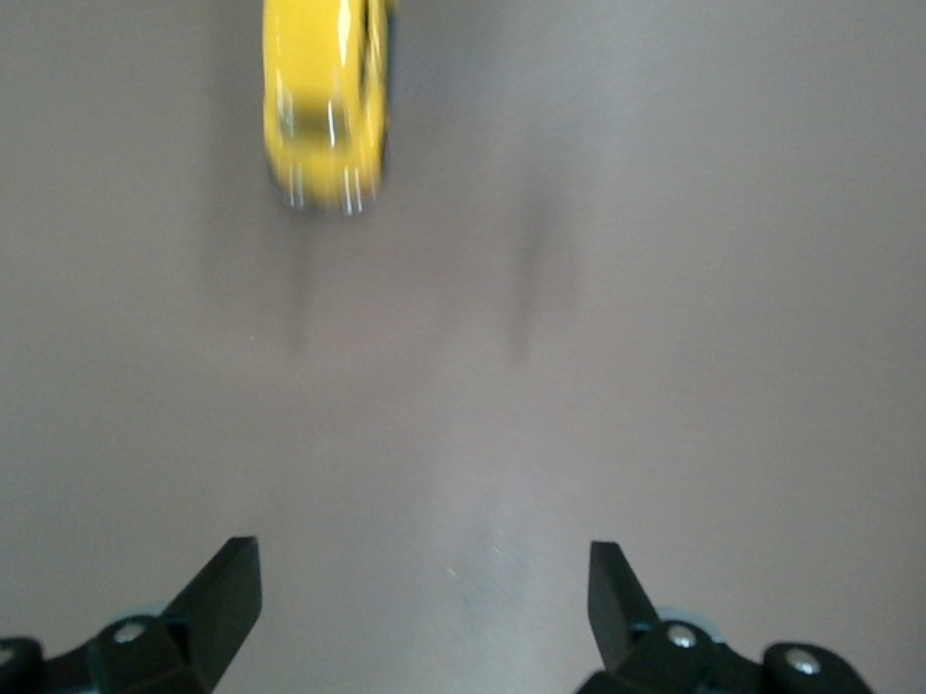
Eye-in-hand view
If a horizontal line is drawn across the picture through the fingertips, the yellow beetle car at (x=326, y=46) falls above it.
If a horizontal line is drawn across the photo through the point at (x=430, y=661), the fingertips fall above it.
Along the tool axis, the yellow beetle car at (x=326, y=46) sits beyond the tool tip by 0.033 m.
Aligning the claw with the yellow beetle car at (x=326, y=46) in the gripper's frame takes 0.034 m left and 0.154 m up.
